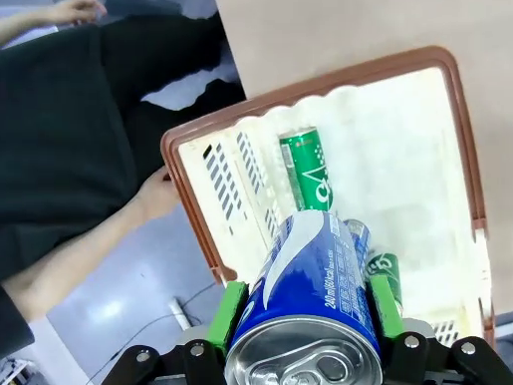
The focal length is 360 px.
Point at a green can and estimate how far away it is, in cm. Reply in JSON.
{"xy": [307, 168], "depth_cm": 44.3}
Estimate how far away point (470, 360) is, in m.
0.091
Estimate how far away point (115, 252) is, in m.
1.836
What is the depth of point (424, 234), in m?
0.489
